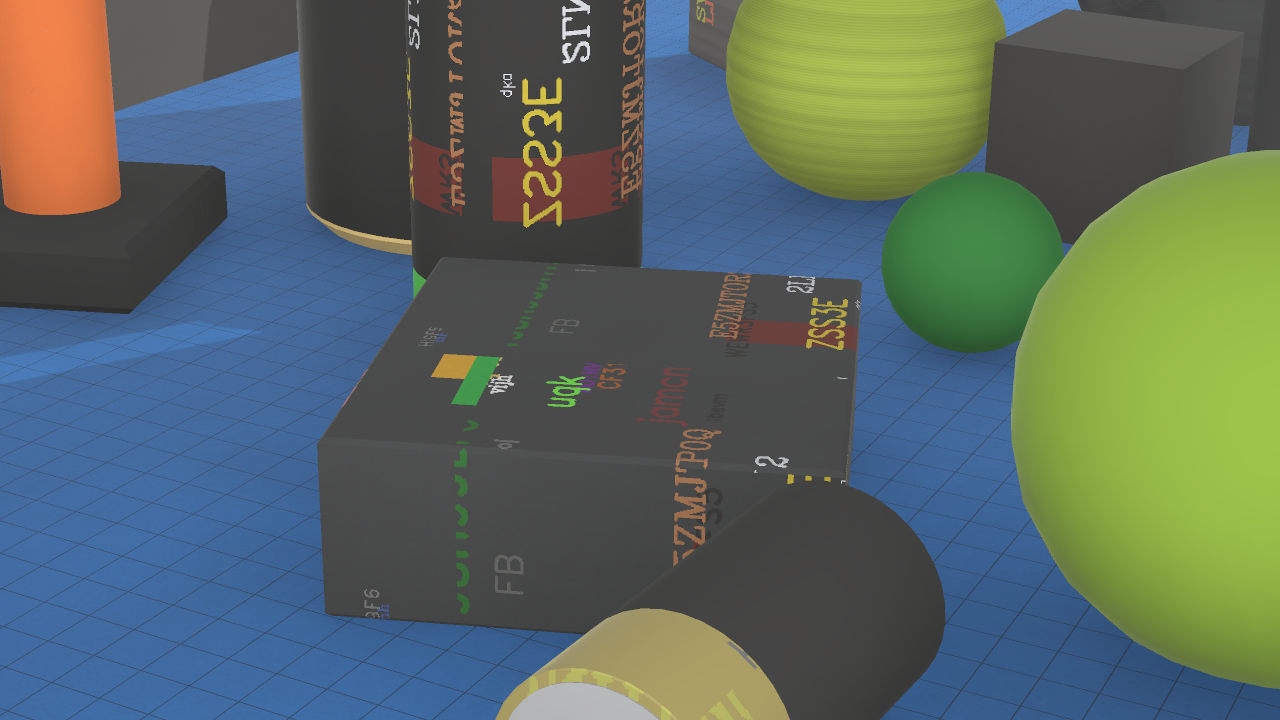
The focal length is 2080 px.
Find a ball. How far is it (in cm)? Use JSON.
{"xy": [969, 260], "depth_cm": 39.8}
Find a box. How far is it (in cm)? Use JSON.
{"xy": [574, 435], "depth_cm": 30.6}
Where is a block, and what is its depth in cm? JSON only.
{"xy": [1107, 108], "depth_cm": 47.0}
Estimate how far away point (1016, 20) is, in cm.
70.8
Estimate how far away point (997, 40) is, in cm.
49.1
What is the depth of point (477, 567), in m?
0.308
